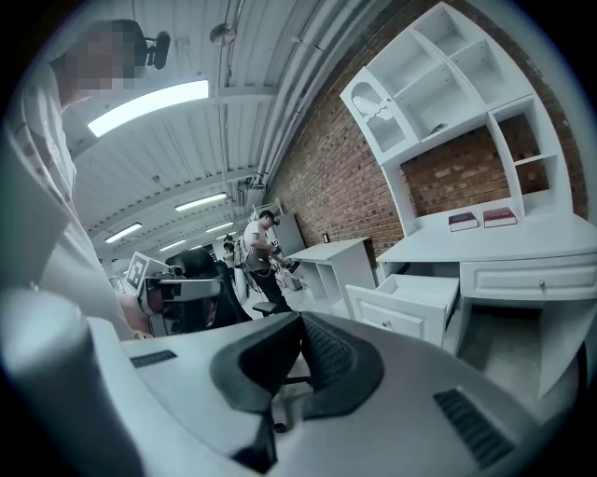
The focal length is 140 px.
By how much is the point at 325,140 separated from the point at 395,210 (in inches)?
45.70

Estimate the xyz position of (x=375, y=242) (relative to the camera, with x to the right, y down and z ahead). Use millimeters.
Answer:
(815, 30, 1421)

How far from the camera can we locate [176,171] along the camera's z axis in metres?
1.913

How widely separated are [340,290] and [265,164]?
253.4 cm

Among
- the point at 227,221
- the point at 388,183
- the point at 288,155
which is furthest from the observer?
the point at 227,221

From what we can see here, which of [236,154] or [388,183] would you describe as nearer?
[388,183]

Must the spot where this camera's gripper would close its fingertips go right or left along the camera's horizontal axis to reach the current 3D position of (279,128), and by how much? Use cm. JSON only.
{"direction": "left", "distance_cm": 29.0}

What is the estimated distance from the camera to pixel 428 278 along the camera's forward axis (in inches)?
19.85

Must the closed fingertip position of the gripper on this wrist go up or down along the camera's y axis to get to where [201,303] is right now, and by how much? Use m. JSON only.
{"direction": "down", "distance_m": 0.052}

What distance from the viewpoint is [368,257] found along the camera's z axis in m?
1.565

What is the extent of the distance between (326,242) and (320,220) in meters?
0.364

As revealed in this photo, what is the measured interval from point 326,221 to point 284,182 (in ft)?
4.525

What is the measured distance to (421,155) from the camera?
0.745 metres

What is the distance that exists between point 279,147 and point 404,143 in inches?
79.42

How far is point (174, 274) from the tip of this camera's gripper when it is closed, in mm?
252

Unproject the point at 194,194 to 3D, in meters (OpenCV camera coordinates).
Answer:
(-2.542, -1.100, 2.819)

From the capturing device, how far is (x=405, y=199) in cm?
86.3

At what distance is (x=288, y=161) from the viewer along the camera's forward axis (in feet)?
7.740

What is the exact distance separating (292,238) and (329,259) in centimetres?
155.4

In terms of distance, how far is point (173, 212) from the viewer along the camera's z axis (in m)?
3.035

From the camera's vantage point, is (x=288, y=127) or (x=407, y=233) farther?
(x=288, y=127)

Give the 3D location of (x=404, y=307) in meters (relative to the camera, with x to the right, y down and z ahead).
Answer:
(0.315, 0.207, 0.345)

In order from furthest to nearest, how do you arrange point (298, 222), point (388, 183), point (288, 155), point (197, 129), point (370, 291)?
point (298, 222)
point (288, 155)
point (197, 129)
point (388, 183)
point (370, 291)

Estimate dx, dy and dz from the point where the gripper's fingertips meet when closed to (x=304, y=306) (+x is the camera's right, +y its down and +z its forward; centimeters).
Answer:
(6.9, 93.5, 187.3)

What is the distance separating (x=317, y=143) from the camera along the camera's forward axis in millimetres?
1617

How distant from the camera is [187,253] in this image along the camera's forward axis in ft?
2.800
